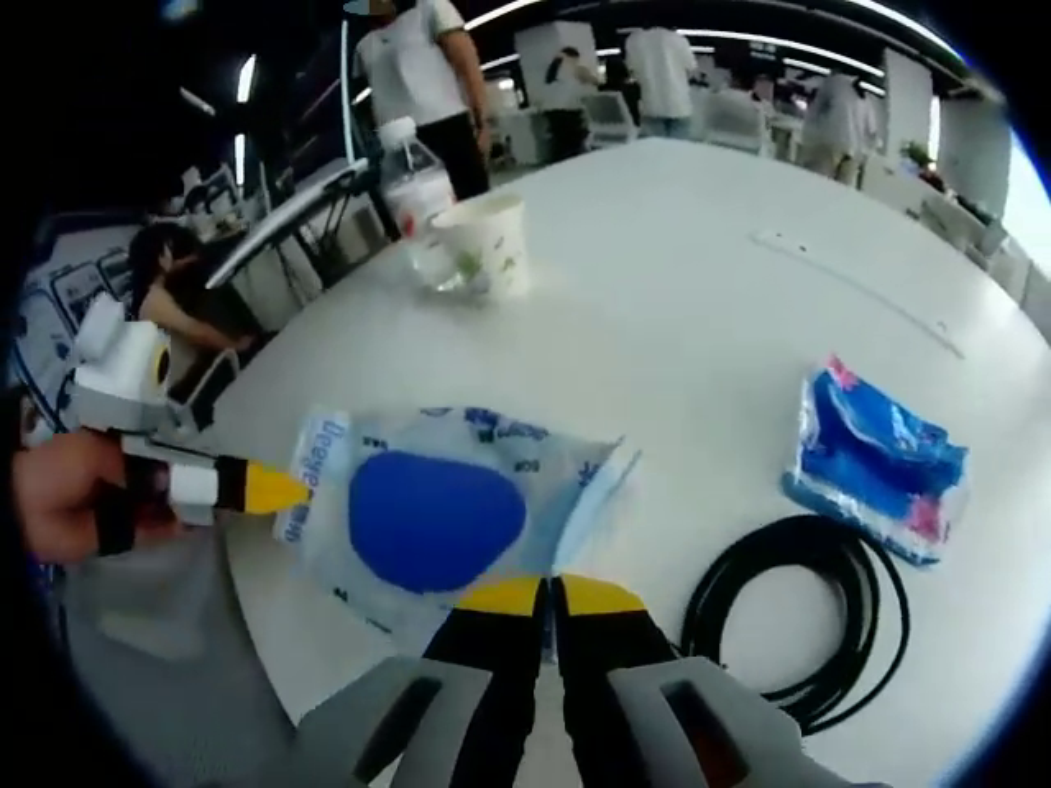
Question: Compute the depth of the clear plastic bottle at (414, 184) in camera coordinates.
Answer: about 23.1 centimetres

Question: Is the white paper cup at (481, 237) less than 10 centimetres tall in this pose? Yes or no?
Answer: yes

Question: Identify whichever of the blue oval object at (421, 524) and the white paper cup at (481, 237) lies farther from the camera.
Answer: the white paper cup

